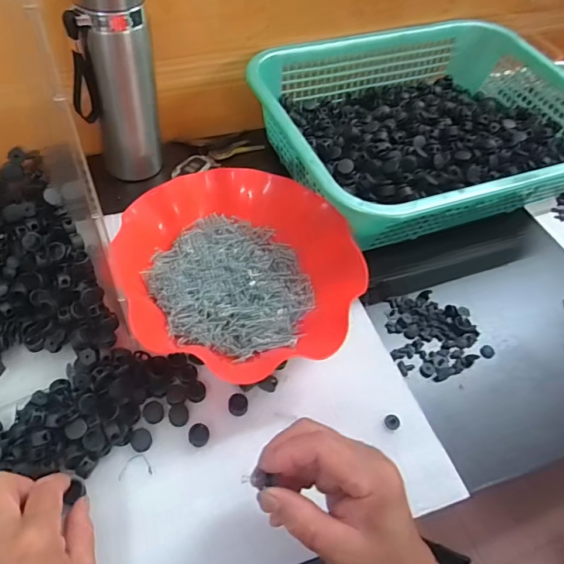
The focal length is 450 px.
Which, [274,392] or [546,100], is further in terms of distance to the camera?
[546,100]

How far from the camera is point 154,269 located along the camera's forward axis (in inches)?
16.18

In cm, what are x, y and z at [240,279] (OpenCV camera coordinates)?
(-4.3, -0.3, 43.1)

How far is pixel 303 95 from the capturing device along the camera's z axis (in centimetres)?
61.1

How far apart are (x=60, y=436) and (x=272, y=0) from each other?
53.3cm

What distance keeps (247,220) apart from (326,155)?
0.12 meters

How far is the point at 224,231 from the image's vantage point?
46.7 cm

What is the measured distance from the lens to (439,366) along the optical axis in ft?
1.47

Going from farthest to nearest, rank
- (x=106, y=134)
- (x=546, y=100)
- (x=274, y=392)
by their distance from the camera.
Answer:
(x=546, y=100)
(x=106, y=134)
(x=274, y=392)

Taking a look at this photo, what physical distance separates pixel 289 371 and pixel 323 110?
37.8cm

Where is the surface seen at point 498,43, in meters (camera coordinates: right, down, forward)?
(0.296, -0.332, 0.644)

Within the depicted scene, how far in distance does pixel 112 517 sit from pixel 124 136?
1.291 feet

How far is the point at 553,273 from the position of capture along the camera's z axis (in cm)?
55.3

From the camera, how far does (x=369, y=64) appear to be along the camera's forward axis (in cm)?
62.5

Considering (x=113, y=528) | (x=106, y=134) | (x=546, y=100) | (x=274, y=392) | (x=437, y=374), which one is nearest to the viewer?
(x=113, y=528)

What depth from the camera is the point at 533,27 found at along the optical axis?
3.230 feet

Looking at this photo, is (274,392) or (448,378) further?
(448,378)

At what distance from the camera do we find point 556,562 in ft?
3.71

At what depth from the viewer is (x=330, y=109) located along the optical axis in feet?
2.05

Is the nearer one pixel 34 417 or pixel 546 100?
pixel 34 417

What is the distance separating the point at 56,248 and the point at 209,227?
0.506 ft

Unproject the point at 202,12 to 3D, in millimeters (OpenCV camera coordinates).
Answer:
(-96, -317, 511)

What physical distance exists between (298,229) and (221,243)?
0.263 ft
